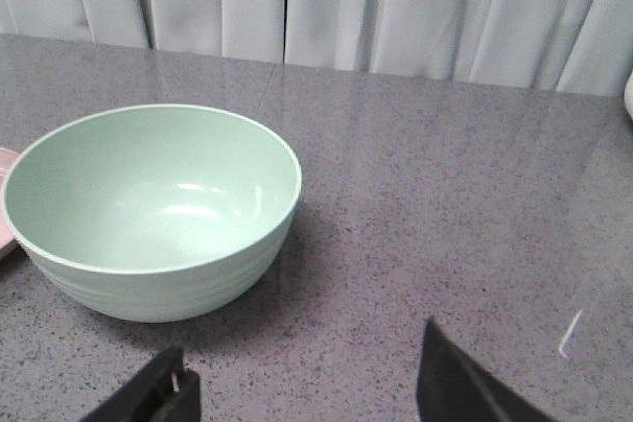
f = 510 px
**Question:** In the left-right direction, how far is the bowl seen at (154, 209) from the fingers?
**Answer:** Left: 12.8 cm.

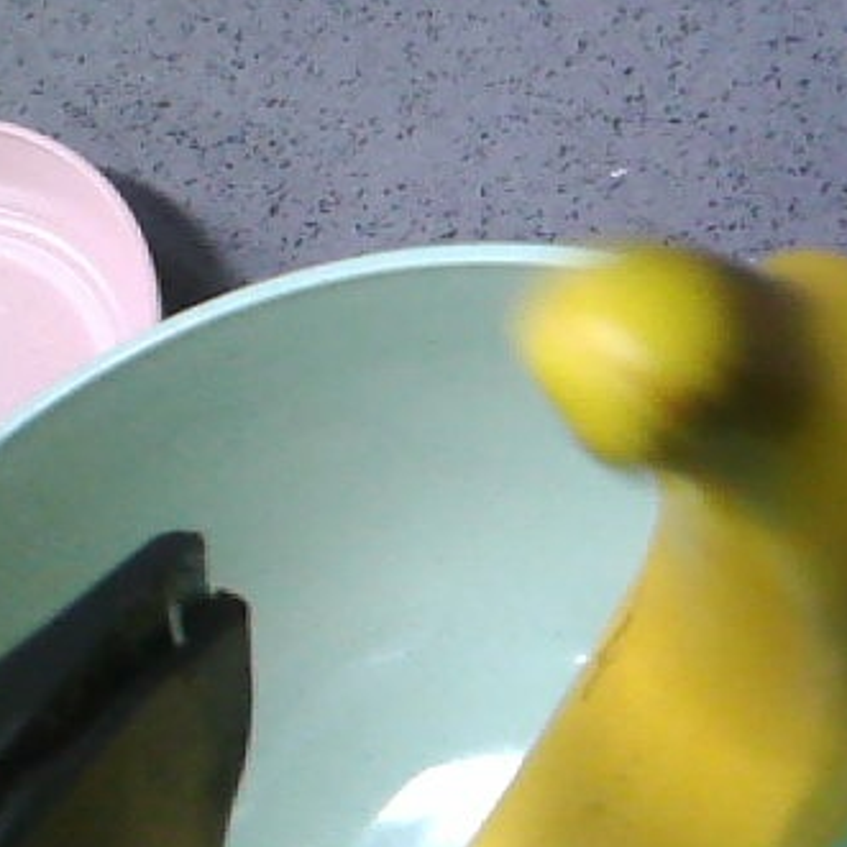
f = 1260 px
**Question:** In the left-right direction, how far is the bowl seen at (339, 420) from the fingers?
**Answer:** Left: 4.4 cm.

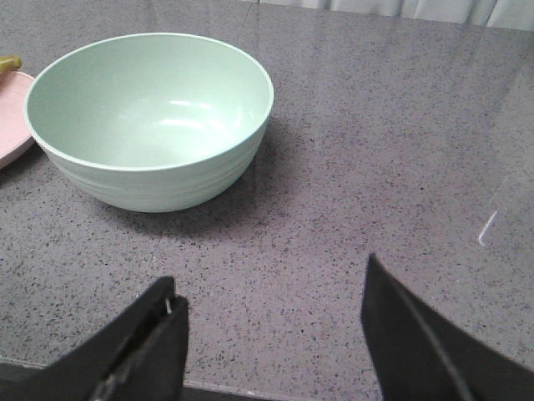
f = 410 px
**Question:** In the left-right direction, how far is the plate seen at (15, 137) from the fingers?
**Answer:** Left: 26.1 cm.

